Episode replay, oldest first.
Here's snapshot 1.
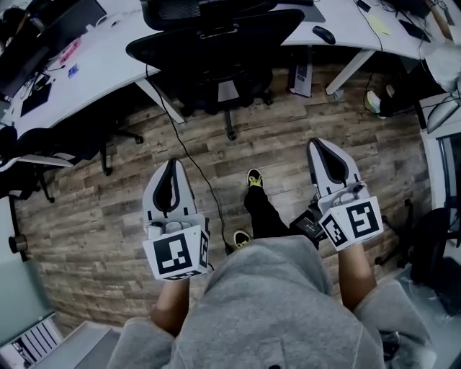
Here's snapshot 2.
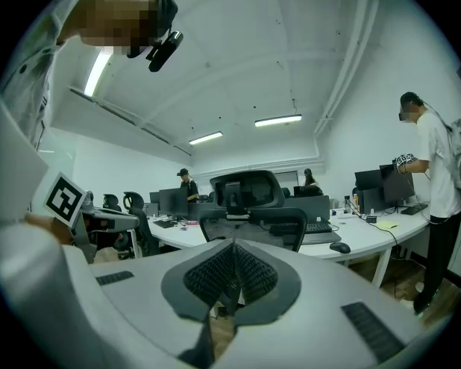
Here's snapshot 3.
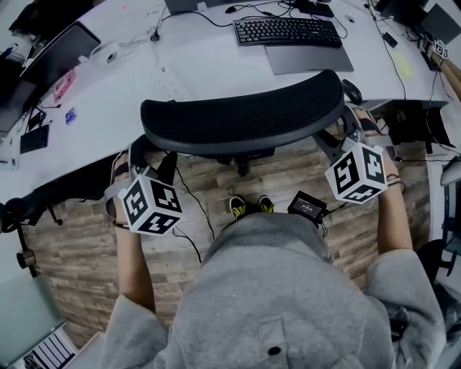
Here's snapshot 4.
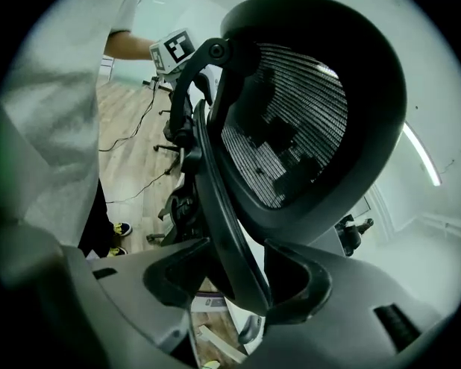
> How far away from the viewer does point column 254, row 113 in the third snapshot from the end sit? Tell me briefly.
Roughly 3.01 metres.
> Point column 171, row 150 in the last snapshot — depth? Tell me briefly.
Somewhere near 1.39 metres.
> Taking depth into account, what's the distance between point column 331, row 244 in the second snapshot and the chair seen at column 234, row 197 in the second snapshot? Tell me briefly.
Estimated: 0.59 metres.
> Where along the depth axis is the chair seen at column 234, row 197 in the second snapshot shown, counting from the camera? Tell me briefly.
Roughly 0.40 metres.
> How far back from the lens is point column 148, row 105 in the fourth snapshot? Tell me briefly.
1.55 metres.
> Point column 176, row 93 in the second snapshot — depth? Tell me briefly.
Roughly 2.13 metres from the viewpoint.
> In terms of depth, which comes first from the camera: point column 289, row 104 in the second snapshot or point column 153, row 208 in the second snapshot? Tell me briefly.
Looks like point column 153, row 208 in the second snapshot.
